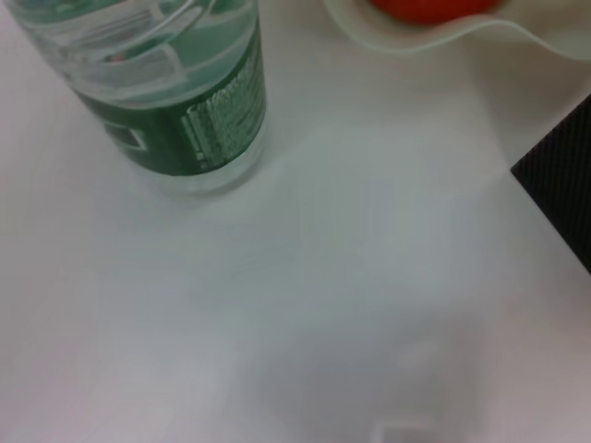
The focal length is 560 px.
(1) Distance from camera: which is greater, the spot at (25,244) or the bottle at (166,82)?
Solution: The spot at (25,244).
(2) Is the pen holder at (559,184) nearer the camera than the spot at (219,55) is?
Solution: No.
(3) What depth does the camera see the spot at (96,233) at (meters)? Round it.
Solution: 0.22 meters.
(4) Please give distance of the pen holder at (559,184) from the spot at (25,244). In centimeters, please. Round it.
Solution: 20 centimeters.
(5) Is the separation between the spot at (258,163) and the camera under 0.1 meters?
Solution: No.
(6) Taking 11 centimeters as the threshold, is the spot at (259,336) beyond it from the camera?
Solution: Yes.
